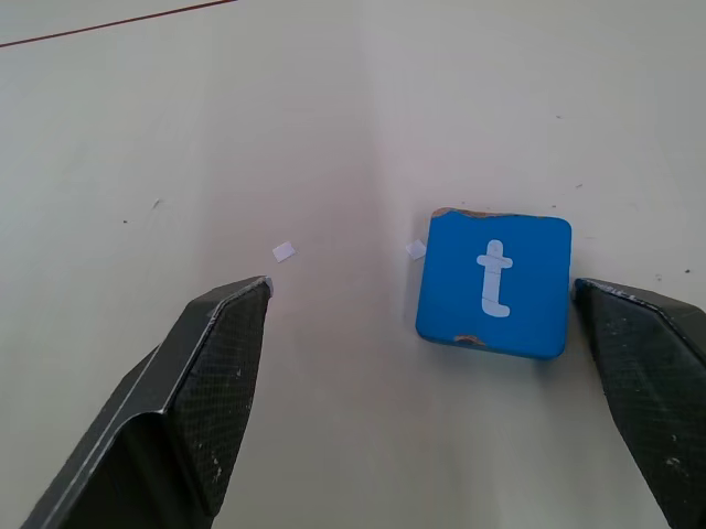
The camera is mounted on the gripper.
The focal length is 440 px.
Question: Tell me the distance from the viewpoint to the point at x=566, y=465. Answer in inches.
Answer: Approximately 3.5 inches

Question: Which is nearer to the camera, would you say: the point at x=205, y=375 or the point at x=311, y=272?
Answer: The point at x=205, y=375

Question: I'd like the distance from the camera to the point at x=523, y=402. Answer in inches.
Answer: Approximately 3.8 inches

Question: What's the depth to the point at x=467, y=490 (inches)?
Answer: Approximately 3.6 inches

